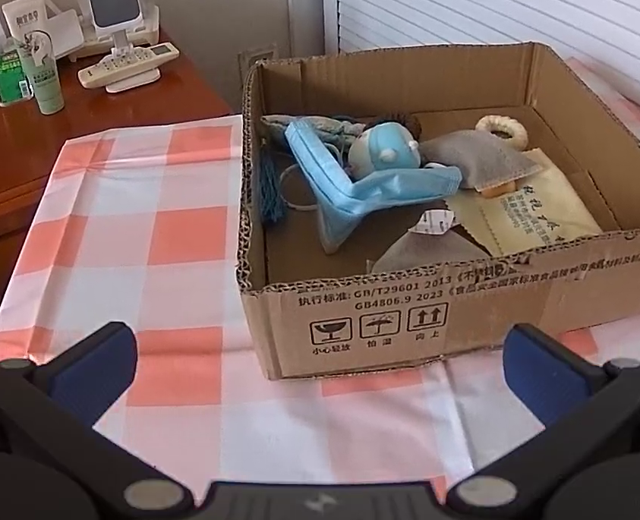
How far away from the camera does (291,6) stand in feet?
3.334

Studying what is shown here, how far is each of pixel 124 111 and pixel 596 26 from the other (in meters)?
0.561

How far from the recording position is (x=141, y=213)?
419mm

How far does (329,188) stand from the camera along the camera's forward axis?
0.328 m

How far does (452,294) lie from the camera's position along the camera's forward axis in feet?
0.891

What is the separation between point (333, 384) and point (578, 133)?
10.67 inches

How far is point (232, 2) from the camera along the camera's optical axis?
3.179 ft

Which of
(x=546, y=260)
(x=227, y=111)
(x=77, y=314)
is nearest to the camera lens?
(x=546, y=260)

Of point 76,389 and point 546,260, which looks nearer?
point 76,389

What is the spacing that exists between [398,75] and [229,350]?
27.0 cm

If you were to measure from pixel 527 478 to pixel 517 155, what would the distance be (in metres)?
0.358

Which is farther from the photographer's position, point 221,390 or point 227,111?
point 227,111

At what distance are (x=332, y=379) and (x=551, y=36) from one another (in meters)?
0.505

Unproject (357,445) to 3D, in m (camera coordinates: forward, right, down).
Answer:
(0.284, 0.019, 0.097)

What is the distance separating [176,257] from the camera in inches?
15.24

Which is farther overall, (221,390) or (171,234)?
(171,234)

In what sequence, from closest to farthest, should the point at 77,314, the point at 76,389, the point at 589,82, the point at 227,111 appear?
the point at 76,389 → the point at 77,314 → the point at 589,82 → the point at 227,111

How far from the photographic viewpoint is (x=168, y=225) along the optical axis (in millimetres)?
411

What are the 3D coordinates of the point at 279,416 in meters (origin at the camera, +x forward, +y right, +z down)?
(0.299, -0.022, 0.085)

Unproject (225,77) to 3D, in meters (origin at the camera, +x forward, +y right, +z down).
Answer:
(1.072, -0.188, -0.360)

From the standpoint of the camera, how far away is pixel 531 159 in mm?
401

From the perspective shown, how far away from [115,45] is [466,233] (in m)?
0.592

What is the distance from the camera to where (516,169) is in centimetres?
37.9
